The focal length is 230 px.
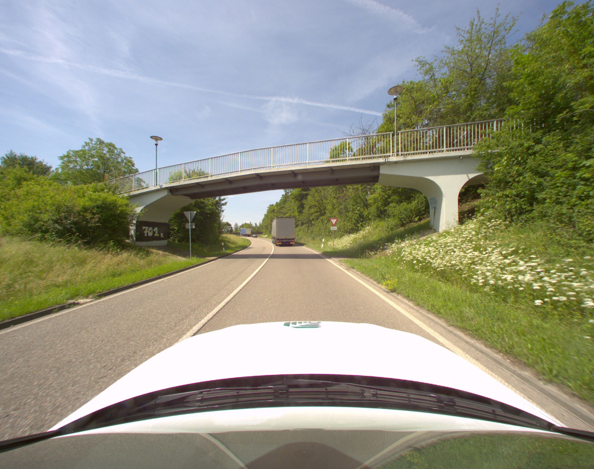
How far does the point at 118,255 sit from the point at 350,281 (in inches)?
429

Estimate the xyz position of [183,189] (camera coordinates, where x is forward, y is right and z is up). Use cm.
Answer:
(1662, -815, 321)

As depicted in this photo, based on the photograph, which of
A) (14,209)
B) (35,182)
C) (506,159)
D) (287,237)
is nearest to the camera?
(506,159)

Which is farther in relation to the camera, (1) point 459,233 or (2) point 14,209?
(2) point 14,209

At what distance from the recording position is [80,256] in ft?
31.7

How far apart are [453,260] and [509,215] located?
9.60 ft

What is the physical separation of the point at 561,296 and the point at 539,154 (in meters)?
5.72

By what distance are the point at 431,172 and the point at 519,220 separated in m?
5.15

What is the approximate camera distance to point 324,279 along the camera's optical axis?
25.6ft

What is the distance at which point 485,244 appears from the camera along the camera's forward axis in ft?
20.7

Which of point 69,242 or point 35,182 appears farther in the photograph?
point 35,182

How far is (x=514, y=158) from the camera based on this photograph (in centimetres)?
760

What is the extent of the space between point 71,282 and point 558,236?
13.8 m

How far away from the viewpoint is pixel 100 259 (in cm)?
1016

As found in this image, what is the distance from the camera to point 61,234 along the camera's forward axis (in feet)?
36.3

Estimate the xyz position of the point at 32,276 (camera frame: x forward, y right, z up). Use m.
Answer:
(7.57, -8.58, -1.35)

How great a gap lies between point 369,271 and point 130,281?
818 centimetres

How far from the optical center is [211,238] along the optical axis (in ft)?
95.7

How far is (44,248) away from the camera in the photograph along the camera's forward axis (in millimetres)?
9341

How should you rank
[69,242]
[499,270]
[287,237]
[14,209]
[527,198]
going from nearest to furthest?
1. [499,270]
2. [527,198]
3. [69,242]
4. [14,209]
5. [287,237]

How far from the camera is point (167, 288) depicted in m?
7.28

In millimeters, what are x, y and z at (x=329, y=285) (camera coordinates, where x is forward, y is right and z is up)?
(6842, 961, -1497)

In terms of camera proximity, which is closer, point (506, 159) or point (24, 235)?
point (506, 159)
